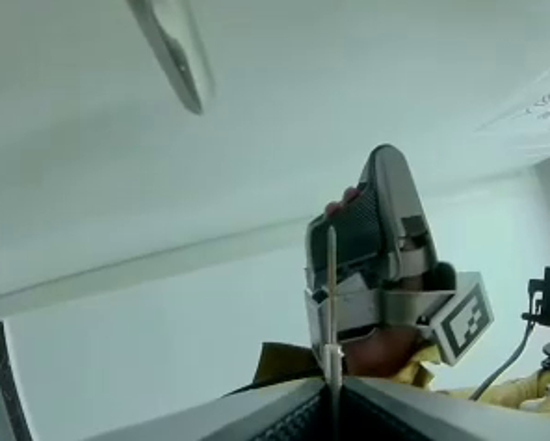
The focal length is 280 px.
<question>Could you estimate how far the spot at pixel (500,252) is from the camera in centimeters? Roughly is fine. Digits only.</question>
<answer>82</answer>
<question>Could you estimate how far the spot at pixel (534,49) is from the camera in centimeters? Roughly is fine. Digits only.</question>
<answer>21</answer>
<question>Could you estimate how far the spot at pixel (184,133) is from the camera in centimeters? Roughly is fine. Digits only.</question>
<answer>29</answer>
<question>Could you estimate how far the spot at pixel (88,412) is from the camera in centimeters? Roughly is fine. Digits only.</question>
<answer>70</answer>
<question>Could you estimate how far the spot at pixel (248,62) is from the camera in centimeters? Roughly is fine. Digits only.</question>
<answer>22</answer>
